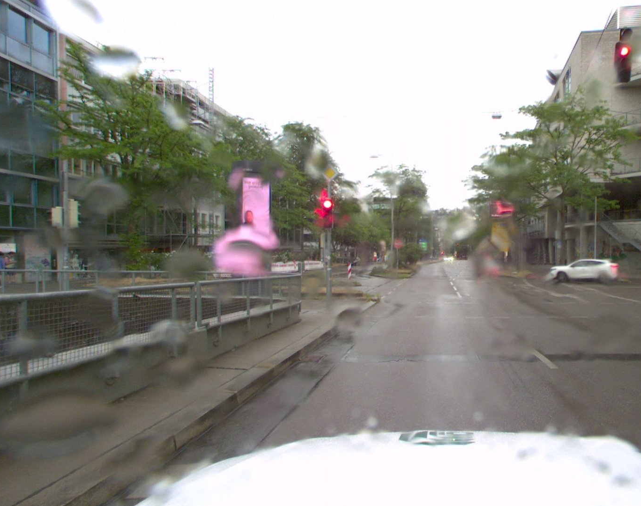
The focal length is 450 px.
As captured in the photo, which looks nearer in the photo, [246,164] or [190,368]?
[190,368]

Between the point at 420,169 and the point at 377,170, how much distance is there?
14.7ft

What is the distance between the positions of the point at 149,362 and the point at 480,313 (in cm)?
917

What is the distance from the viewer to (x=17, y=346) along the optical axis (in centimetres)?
412

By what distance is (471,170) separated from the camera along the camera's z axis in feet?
141

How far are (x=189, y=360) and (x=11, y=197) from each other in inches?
1117

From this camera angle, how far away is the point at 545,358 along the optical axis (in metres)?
6.29

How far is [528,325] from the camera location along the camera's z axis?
32.1ft

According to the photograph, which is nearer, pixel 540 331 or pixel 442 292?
pixel 540 331

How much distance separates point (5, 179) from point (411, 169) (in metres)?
32.1

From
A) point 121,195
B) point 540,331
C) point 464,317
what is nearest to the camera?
point 540,331

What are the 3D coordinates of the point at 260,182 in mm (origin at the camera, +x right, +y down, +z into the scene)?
(-2010, -2613, 18080)

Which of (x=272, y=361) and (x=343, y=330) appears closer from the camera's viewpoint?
(x=272, y=361)

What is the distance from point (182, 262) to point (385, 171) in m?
21.6

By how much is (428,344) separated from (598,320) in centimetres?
522

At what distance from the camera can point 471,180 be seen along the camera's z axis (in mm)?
44452

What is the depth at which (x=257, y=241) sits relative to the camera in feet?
59.2

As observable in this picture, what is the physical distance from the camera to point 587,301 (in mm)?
14602

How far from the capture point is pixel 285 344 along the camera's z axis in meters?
7.88

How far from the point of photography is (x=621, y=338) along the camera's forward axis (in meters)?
7.63

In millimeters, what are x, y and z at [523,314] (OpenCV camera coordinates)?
(5621, 1687, 11646)

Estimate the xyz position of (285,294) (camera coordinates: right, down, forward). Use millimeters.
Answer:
(-608, 859, 9874)

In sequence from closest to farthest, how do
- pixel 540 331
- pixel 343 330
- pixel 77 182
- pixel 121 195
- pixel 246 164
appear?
pixel 540 331, pixel 343 330, pixel 246 164, pixel 121 195, pixel 77 182
